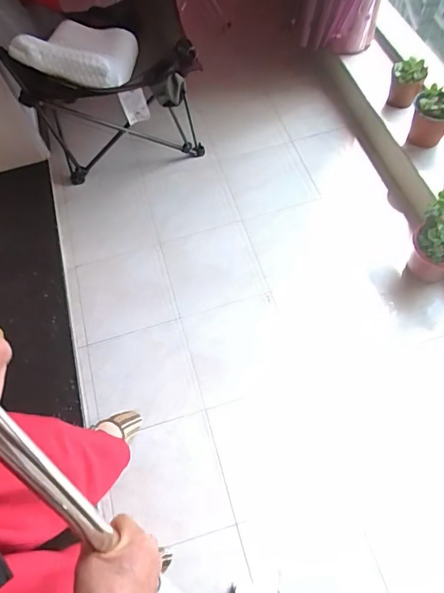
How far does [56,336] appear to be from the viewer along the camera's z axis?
1.314 m

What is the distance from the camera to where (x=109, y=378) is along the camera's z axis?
4.200 ft

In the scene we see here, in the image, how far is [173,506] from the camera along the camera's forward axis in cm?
111.3

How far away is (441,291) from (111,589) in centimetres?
125.8

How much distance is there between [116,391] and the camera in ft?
4.138

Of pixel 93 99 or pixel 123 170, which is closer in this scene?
pixel 93 99

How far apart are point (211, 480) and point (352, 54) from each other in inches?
68.30

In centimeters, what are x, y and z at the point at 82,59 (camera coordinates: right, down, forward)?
(-38.7, -65.5, 119.0)

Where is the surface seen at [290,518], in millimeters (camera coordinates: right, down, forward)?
(178, 573, 1111)

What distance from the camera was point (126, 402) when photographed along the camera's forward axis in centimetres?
124.7

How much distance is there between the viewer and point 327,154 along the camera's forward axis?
1.694 meters

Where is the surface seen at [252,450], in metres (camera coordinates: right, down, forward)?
(0.083, 0.426, 1.190)

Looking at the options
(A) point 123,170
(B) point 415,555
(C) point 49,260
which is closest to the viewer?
(B) point 415,555

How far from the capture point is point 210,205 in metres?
1.585

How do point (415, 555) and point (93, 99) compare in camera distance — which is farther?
point (93, 99)

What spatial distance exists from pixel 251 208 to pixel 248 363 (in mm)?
581

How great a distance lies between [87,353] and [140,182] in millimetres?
707

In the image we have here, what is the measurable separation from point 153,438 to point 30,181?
1050mm

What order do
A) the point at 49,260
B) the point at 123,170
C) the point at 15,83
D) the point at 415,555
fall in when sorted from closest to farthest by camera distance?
the point at 415,555
the point at 15,83
the point at 49,260
the point at 123,170

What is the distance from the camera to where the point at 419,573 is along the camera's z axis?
1048 mm

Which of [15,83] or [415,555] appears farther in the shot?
[15,83]

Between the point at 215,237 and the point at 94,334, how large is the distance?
0.526 meters

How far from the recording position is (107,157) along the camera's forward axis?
1.630 metres
